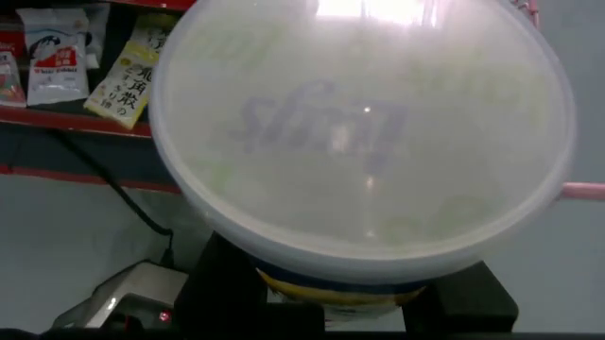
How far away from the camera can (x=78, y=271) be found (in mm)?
1068

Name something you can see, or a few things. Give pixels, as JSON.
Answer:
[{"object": "can", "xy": [364, 123]}]

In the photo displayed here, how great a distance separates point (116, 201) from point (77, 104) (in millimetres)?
516

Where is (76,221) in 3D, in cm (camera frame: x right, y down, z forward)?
(-79.9, 17.9, 110.4)

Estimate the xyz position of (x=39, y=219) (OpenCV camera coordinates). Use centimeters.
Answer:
(-93.1, 17.2, 110.6)

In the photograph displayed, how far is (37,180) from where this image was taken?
3.686ft

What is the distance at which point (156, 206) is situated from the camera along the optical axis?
3.683 feet

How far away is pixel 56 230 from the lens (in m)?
1.10

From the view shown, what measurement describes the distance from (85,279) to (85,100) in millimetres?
687

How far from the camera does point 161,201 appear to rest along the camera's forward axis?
1.12 m

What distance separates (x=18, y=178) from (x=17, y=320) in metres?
0.49

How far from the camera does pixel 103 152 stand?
3.564 ft

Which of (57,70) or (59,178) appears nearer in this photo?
(57,70)

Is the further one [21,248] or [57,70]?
[21,248]

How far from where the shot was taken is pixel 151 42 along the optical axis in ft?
2.44

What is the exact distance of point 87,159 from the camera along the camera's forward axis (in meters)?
1.08

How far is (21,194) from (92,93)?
2.379ft
